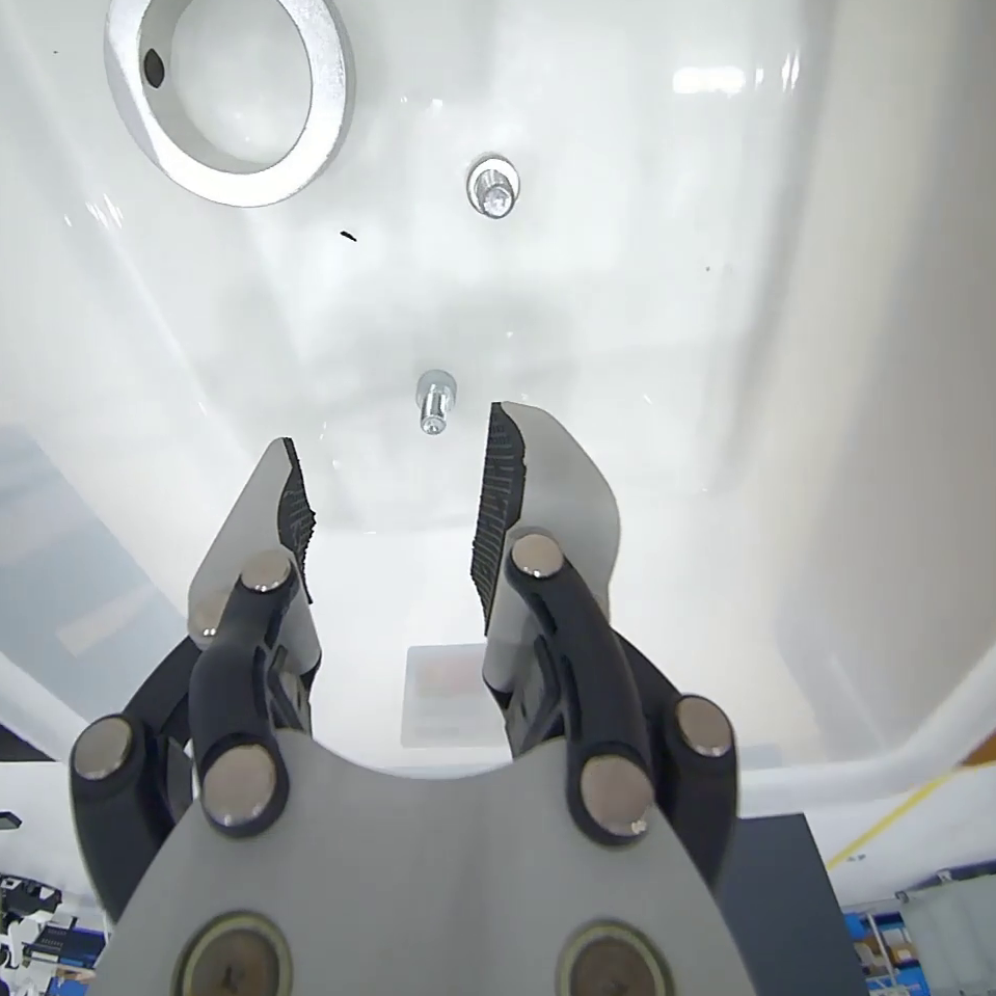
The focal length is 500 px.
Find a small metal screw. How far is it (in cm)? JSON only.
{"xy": [438, 397], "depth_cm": 15.4}
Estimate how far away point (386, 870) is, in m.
0.052
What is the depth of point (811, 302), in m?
0.134
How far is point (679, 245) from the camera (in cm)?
12.8
